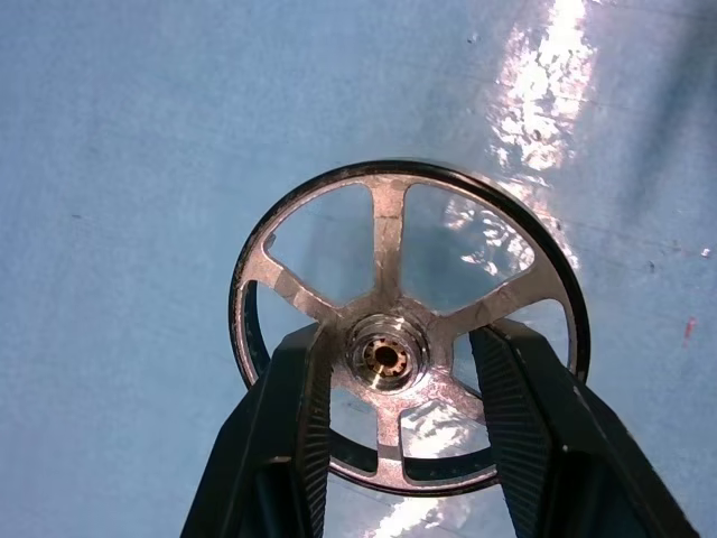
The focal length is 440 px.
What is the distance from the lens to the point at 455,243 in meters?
0.181

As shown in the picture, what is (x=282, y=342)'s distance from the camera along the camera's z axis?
3.53 inches

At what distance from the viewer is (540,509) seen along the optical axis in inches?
2.63

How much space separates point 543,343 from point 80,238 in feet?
0.729

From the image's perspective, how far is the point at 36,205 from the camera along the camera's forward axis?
22.4cm

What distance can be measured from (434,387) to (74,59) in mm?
241

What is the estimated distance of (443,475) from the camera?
0.352ft

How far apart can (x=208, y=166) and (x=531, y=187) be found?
13.8cm

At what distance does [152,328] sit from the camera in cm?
20.8

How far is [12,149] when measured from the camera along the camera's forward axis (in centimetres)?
22.8

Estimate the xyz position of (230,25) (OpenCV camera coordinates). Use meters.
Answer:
(-0.059, -0.113, 0.199)

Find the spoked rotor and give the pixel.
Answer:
[402, 337]

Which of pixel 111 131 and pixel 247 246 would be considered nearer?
pixel 247 246

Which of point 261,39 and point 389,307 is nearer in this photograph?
point 389,307

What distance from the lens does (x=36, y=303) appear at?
22.4cm

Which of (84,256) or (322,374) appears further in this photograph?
(84,256)

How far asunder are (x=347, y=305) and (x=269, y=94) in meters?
0.129

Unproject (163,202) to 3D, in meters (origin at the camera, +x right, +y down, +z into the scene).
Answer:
(-0.092, -0.033, 0.205)
